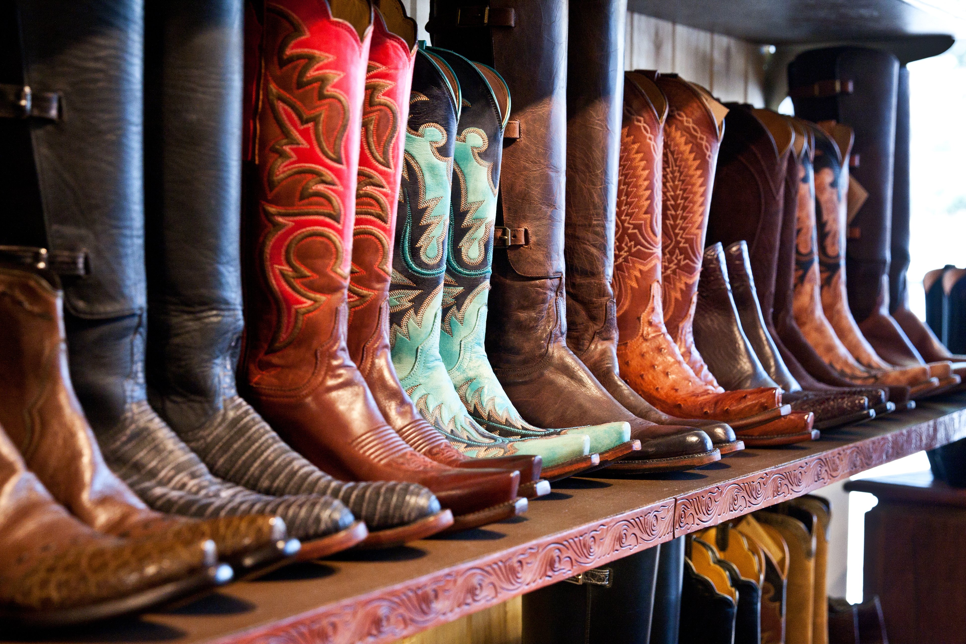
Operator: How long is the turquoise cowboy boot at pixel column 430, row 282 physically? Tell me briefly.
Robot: Best guess, 0.37 metres.
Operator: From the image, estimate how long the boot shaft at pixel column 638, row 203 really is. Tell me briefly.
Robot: It comes to about 0.29 metres.
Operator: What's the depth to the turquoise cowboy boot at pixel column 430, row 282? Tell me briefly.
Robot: The turquoise cowboy boot at pixel column 430, row 282 sits about 1.29 metres away.
